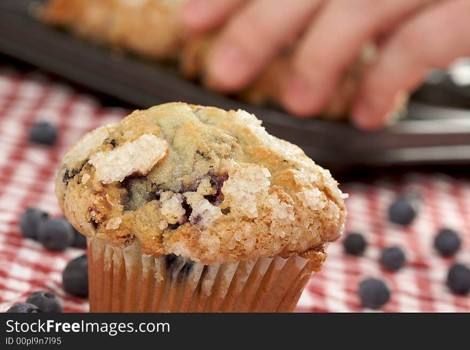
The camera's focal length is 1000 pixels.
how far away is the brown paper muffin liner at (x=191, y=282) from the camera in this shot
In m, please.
0.292 m

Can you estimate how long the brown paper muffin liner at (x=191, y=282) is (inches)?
2.5 in

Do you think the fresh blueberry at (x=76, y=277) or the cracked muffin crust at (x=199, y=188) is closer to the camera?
the cracked muffin crust

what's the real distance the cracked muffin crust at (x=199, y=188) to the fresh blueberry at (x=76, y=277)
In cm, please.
7.2 cm

